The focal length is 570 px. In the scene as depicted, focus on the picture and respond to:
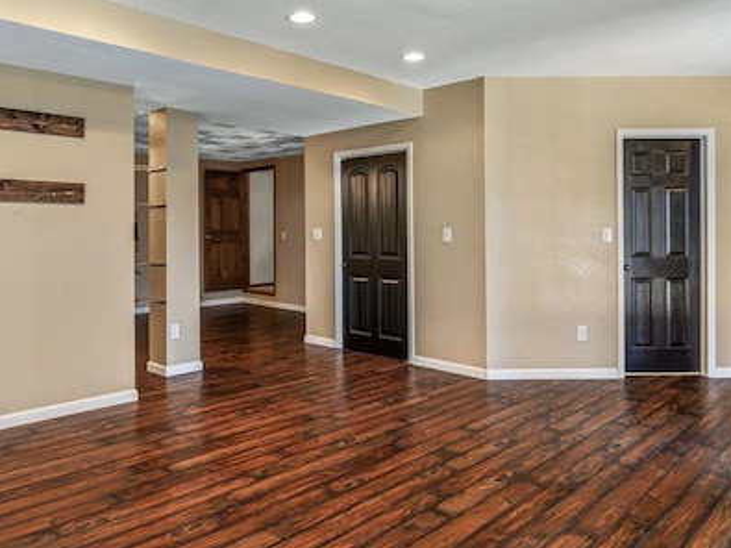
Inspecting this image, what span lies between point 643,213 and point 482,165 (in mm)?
1382

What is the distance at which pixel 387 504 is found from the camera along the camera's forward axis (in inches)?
106

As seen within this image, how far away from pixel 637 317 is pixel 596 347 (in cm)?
43

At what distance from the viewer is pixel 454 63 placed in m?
4.37

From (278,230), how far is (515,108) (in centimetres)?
528

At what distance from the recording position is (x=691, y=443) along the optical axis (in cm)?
355

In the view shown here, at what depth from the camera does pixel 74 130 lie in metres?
3.67

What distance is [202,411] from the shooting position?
3.97 meters

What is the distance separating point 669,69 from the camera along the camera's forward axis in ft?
15.1

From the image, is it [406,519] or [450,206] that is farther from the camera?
[450,206]

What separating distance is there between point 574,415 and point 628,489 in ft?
3.57

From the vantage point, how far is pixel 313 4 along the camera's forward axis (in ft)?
10.2

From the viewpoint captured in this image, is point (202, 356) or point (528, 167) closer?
point (528, 167)

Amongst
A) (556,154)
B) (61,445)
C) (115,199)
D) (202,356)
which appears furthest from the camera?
(202,356)

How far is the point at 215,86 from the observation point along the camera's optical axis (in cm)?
392

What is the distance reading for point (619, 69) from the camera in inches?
181

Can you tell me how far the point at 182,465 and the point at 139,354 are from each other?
10.1ft

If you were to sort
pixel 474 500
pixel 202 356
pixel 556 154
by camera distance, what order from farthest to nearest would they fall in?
pixel 202 356, pixel 556 154, pixel 474 500

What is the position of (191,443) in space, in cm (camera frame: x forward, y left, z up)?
(339, 103, -99)

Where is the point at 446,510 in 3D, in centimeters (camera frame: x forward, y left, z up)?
(267, -35, -104)

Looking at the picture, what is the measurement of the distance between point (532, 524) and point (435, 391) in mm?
2000

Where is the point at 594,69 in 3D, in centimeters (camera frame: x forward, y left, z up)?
(457, -180, 163)

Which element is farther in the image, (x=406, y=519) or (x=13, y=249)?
(x=13, y=249)
